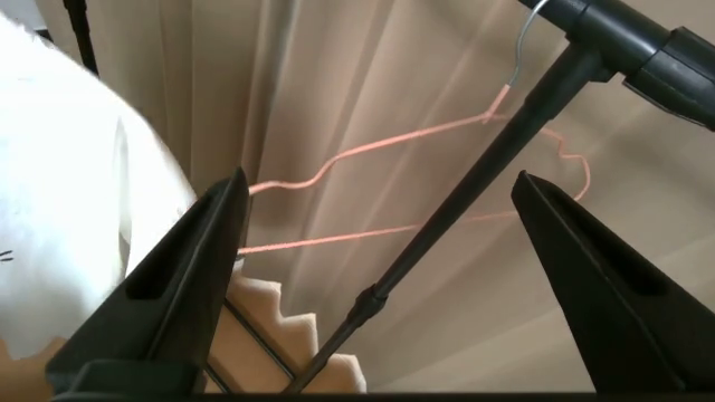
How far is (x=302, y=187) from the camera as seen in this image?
31.80 inches

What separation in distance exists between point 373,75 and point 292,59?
0.174 metres

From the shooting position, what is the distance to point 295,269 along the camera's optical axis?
1.087 meters

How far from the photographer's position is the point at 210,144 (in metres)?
0.979

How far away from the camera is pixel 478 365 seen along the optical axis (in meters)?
0.721

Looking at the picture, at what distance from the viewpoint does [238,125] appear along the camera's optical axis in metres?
0.847

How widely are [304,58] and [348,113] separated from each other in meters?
0.119

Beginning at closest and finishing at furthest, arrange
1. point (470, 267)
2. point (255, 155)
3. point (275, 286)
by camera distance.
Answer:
1. point (470, 267)
2. point (255, 155)
3. point (275, 286)

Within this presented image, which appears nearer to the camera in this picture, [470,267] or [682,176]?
[682,176]

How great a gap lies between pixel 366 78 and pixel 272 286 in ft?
2.929

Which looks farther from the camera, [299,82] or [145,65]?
[145,65]

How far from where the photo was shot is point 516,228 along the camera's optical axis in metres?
0.527

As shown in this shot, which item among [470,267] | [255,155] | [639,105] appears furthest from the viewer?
[255,155]

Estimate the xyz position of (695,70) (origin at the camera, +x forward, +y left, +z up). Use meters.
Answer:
(0.179, -0.171, 0.064)

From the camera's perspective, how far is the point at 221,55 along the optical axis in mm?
741

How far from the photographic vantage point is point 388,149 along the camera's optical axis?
0.612 meters

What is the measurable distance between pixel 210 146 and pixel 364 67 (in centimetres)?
59.7

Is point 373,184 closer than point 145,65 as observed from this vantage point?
Yes

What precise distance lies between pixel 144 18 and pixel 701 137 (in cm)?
103.1

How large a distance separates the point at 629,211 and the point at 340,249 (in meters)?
0.583

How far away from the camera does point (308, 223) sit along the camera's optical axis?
0.887 m

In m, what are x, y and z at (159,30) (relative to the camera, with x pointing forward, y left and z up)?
(0.831, 0.455, 0.392)

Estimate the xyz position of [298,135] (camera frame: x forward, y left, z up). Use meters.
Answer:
(0.747, 0.116, 0.132)
